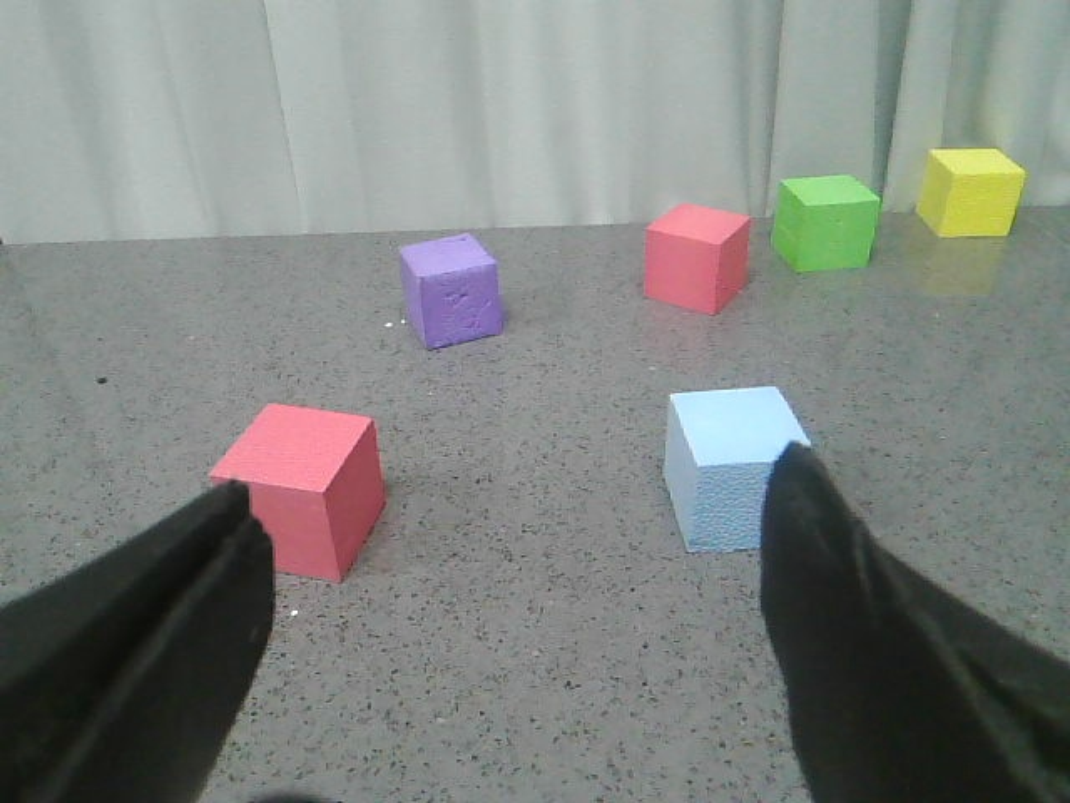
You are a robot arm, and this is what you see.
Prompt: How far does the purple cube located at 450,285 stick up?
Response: roughly 6.0 cm

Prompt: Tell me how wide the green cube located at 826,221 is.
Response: roughly 8.1 cm

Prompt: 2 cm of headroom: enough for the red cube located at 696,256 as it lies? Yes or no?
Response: no

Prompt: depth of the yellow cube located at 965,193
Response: roughly 70.8 cm

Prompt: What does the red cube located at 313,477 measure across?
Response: roughly 9.3 cm

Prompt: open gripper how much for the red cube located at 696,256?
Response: roughly 8.2 cm

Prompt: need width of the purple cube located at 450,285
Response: roughly 6.7 cm

